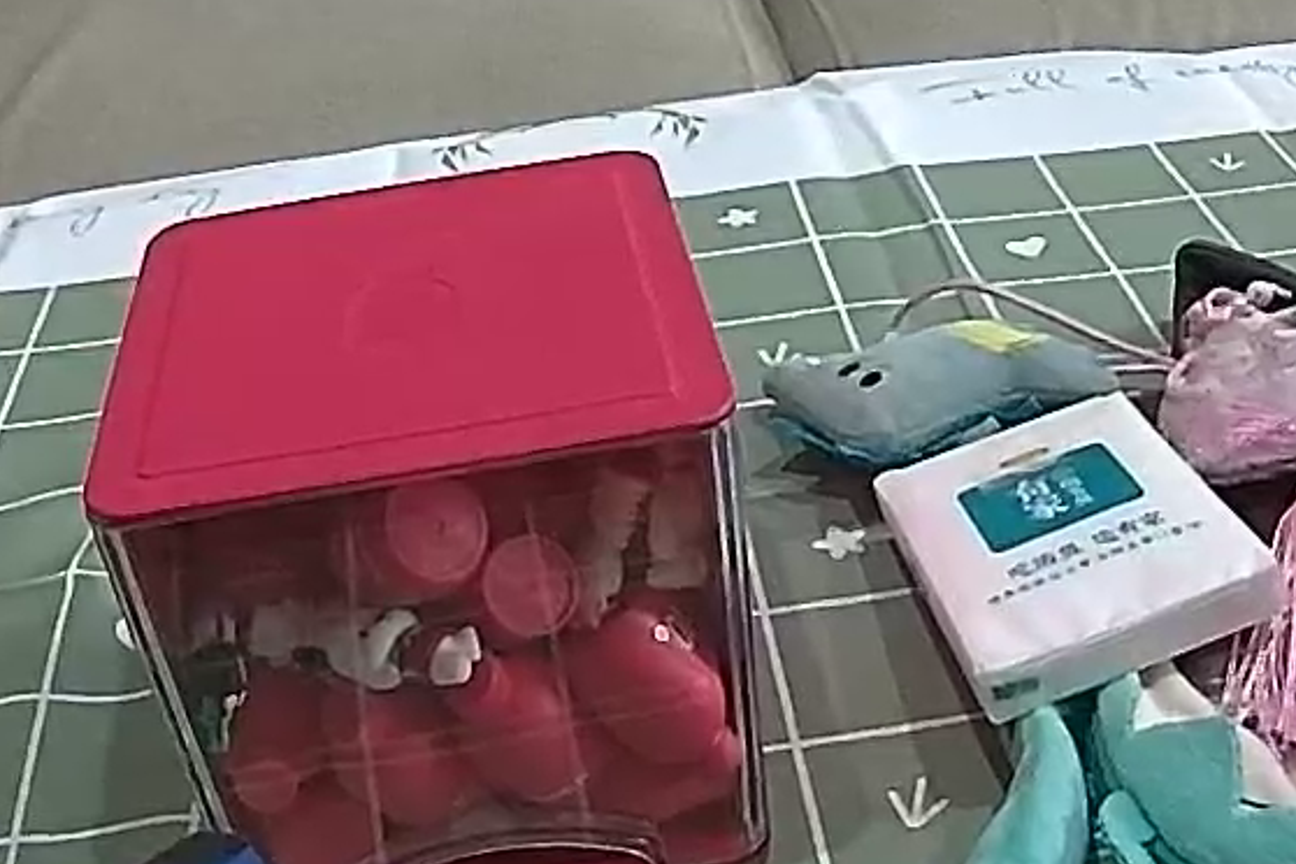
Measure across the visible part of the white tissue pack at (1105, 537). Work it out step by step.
Actual size ≈ 7.0 cm
Endpoints: (928, 605), (1215, 496)
Apparent size = √((1215 − 928)² + (605 − 496)²) = 307 px
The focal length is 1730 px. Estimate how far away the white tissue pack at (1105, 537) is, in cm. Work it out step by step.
Distance from the camera = focal length × actual size / apparent size = 1730 × 7.0 / 307 = 39.4 cm
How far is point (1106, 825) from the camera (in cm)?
32.5
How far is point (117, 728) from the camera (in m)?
0.392
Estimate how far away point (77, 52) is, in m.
0.848
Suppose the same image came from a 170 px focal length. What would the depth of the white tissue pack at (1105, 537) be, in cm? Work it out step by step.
Distance from the camera = focal length × actual size / apparent size = 170 × 7.0 / 307 = 3.9 cm
